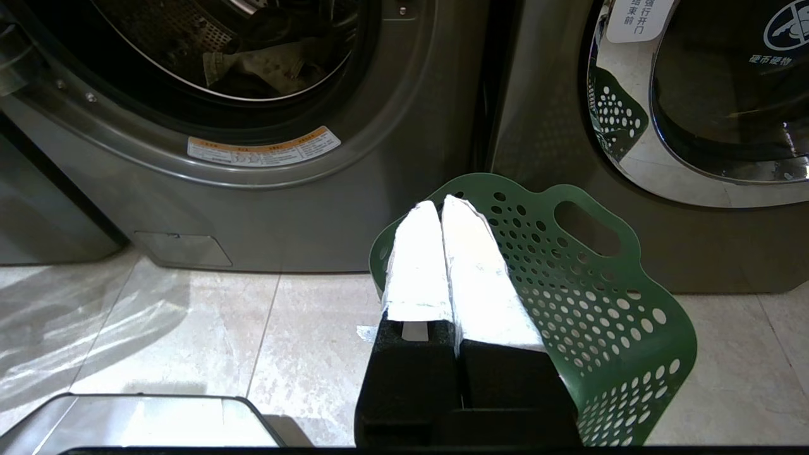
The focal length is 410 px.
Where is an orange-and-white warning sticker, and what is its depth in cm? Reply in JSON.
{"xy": [296, 150], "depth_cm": 62.7}
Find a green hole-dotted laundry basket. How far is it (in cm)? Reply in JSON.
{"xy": [614, 324], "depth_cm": 59.6}
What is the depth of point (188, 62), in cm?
65.3
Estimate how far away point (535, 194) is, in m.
0.59
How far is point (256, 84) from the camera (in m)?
0.67
